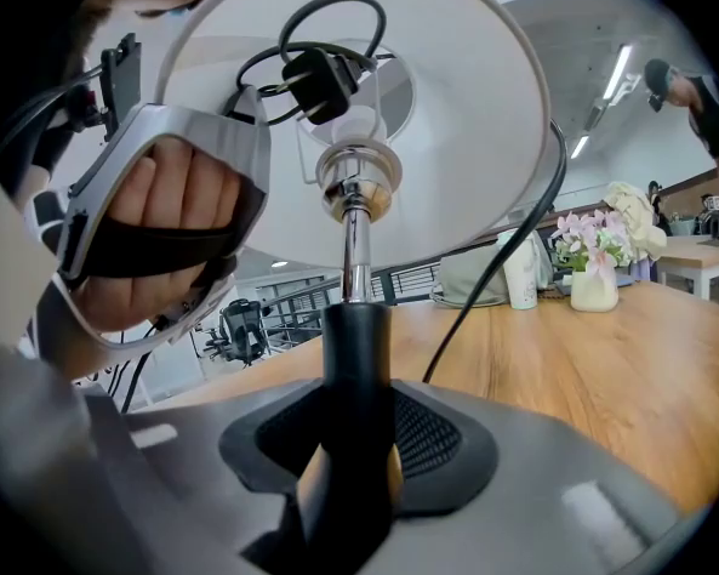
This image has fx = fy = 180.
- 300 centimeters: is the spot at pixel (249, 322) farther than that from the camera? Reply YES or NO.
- NO.
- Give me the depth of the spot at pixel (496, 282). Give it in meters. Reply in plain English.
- From the lens, the spot at pixel (496, 282) is about 0.450 meters away.
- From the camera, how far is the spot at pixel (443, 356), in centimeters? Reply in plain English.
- The distance between the lens and the spot at pixel (443, 356) is 28.4 centimeters.
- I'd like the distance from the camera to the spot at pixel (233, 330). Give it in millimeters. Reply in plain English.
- The distance between the lens and the spot at pixel (233, 330) is 1832 millimeters.
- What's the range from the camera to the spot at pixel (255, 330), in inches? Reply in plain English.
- The spot at pixel (255, 330) is at a depth of 80.7 inches.
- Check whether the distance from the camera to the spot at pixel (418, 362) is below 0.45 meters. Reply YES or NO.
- YES.
